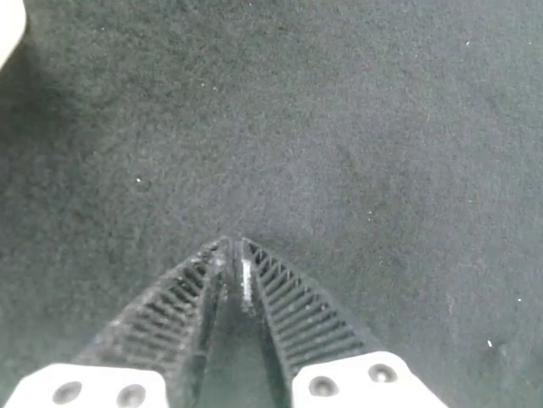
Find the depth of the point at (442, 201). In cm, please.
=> About 18.4 centimeters
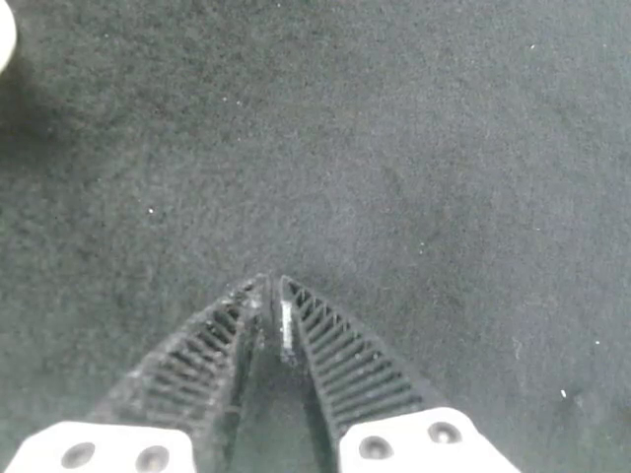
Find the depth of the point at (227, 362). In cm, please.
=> About 9.6 centimeters
